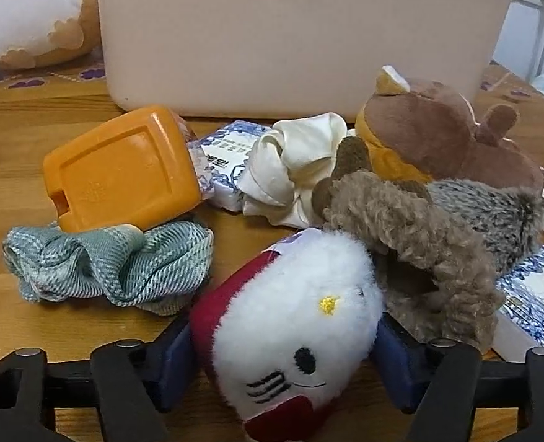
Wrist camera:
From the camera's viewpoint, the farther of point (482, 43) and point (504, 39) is point (504, 39).
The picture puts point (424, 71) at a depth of 29.1 centimeters.
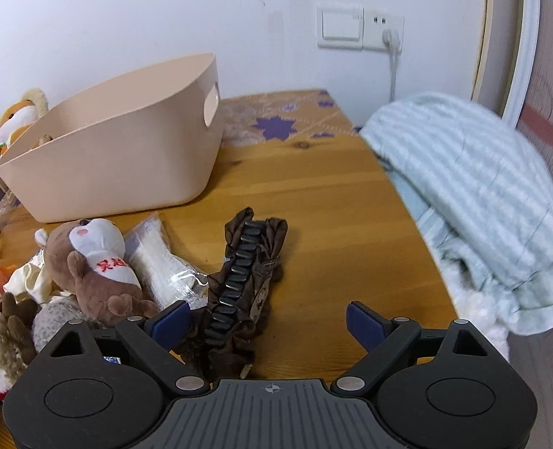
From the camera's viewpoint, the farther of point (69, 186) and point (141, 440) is point (69, 186).
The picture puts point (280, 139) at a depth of 34.8 centimeters.
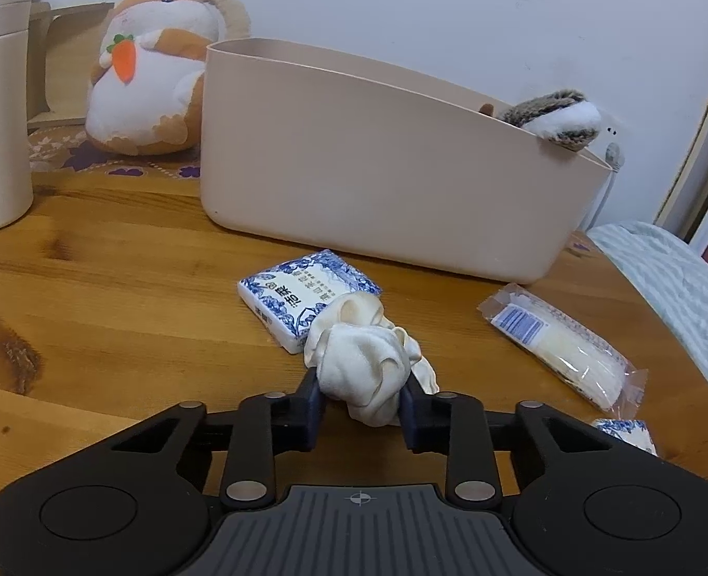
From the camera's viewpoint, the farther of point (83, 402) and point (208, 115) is point (208, 115).
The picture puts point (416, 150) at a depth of 20.6 centimeters.
